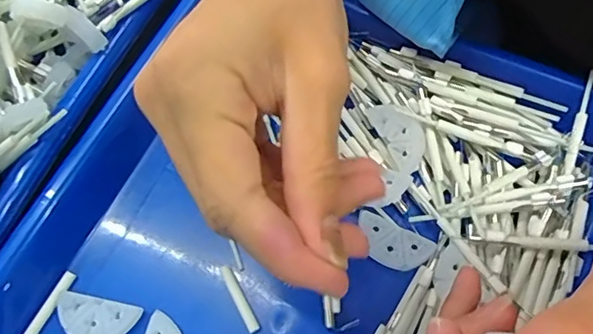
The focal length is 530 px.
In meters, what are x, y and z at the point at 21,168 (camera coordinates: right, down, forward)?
(-0.129, 0.001, 0.255)

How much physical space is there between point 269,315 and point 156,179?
94mm

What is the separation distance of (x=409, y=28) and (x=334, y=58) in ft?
0.277

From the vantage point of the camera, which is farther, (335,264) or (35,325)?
(35,325)

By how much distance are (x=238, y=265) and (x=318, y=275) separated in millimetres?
95

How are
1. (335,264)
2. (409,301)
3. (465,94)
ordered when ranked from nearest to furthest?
(335,264) → (409,301) → (465,94)

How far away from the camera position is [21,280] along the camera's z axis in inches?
9.95

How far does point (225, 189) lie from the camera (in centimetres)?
16.3

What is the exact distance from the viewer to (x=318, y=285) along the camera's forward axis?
168 mm

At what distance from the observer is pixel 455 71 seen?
10.44 inches

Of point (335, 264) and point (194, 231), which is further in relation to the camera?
point (194, 231)

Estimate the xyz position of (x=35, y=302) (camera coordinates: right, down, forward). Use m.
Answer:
(-0.124, 0.065, 0.259)

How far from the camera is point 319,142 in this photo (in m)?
0.176

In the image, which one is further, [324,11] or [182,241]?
[182,241]

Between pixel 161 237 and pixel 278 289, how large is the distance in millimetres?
64

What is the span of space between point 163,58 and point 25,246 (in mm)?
138

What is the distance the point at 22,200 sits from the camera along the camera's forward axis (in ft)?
0.829

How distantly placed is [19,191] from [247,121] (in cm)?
14.4

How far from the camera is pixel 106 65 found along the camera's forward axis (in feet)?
0.908

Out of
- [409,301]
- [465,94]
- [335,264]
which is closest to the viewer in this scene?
[335,264]

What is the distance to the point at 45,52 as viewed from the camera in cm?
29.7

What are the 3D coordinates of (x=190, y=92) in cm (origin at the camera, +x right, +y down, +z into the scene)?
(-3.2, -2.3, 16.2)

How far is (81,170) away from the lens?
261 mm
